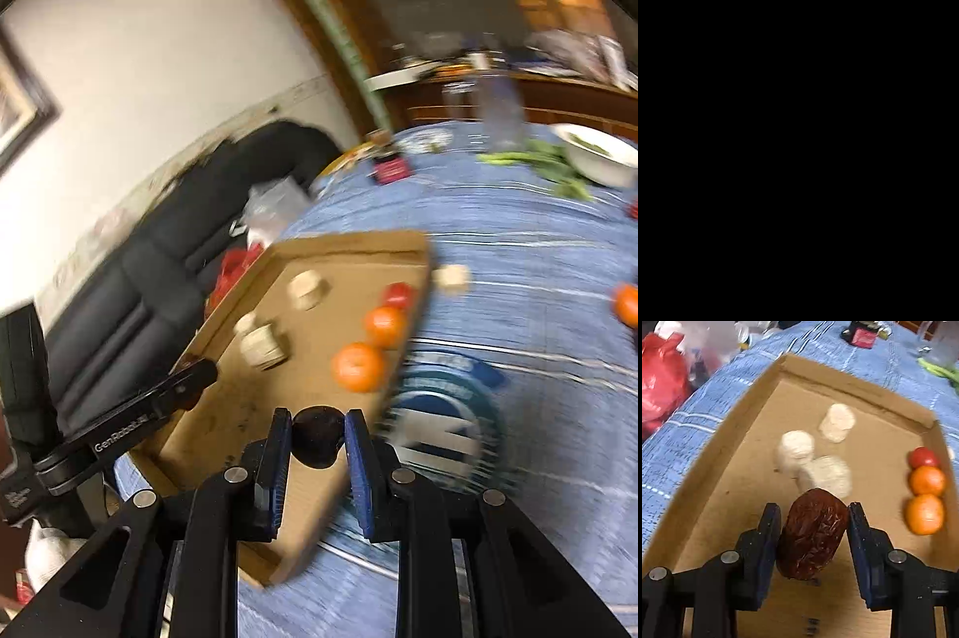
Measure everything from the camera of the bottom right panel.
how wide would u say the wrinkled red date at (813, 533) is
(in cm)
2.6 centimetres.
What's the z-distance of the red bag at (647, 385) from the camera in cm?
45.6 centimetres.
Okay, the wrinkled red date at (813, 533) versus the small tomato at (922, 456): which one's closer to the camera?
The wrinkled red date.
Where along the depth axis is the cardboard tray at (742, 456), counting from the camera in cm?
20.0 centimetres.
